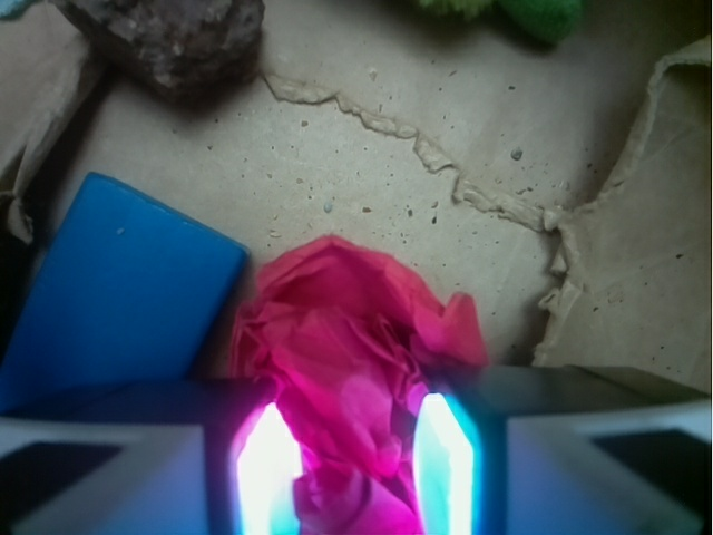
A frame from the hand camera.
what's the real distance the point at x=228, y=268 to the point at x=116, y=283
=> ~1.9 centimeters
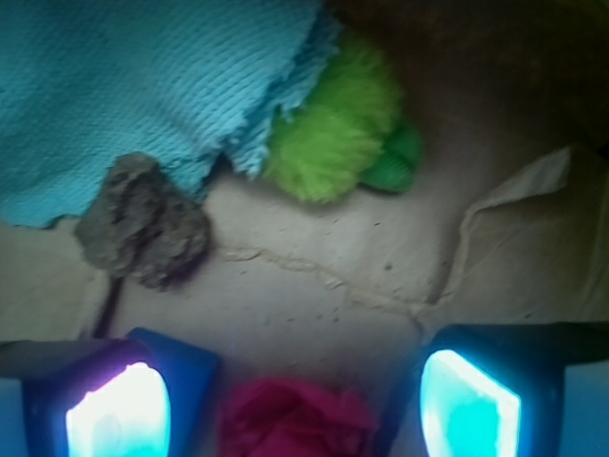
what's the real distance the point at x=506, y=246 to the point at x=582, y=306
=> ~3.7 centimeters
